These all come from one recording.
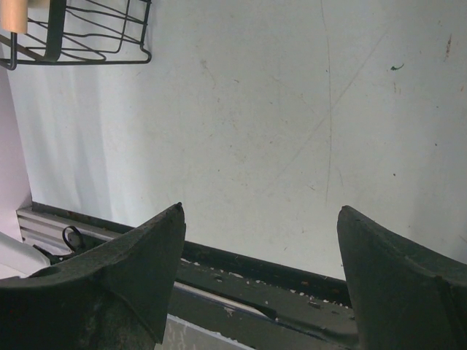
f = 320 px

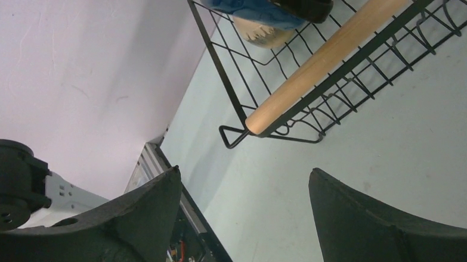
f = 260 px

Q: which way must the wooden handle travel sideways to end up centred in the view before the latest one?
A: right
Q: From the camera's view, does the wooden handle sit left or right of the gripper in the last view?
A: right
